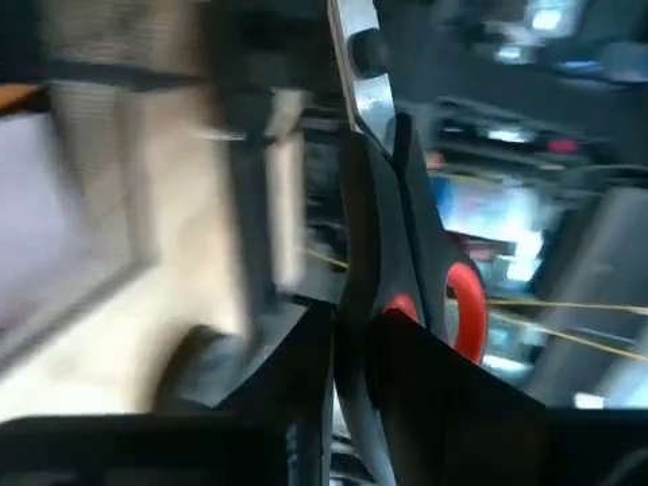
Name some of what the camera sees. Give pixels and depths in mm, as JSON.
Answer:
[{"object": "red-handled steel scissors", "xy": [465, 303], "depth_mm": 132}]

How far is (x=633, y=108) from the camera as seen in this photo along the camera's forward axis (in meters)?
0.356

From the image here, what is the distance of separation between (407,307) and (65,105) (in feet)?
0.687

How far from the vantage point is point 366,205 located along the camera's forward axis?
103 millimetres

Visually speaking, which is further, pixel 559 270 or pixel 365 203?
pixel 559 270

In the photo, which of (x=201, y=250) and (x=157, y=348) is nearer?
(x=157, y=348)

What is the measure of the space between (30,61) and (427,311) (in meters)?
0.207

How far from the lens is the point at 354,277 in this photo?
4.02 inches

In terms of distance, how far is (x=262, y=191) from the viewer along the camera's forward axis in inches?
18.93

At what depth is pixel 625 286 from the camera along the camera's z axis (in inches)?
123.43

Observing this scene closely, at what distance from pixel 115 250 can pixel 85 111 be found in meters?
0.094

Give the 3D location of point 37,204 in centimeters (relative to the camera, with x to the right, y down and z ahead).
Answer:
(-14.2, -1.9, 21.3)

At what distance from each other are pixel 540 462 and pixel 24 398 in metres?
0.289

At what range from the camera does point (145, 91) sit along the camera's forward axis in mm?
284

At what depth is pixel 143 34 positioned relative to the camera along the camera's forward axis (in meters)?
0.271

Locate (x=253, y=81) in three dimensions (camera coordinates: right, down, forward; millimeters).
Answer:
(-58, -132, 356)

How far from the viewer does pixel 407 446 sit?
75mm

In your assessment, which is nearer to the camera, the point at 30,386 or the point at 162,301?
the point at 30,386
